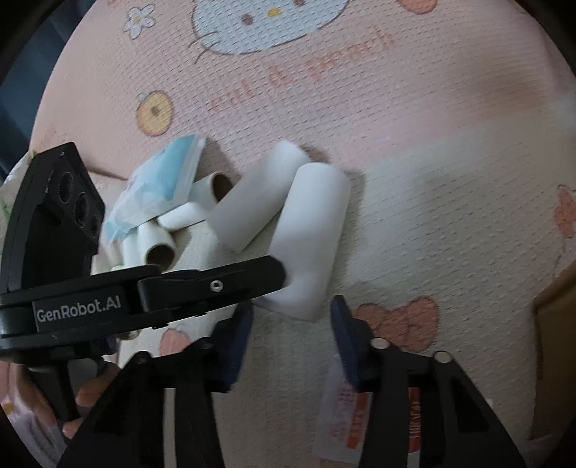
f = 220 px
By what amount is the point at (255, 208) deeper than the point at (415, 365)?
Answer:
0.121 m
Give me the range from the camera to the point at (269, 197).
Answer:
0.191 m
How far from the camera would you say the point at (174, 72) is?
Answer:
0.172 m
What's the camera's distance to the point at (265, 70)?
Answer:
0.188 m
How far from the camera would you say the point at (273, 188) is?
Answer:
0.192 m
Let me check the distance from the point at (269, 197) to the point at (415, 365).
Answer:
0.166 m
How far do you reckon the point at (255, 208) is from the point at (174, 72)?
Answer:
0.196 m
Depth of the point at (145, 161) from the viewer?
Answer:
0.265 m
